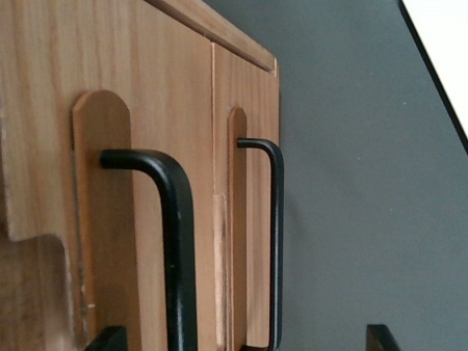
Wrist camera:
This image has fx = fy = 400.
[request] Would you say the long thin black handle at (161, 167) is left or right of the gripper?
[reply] left
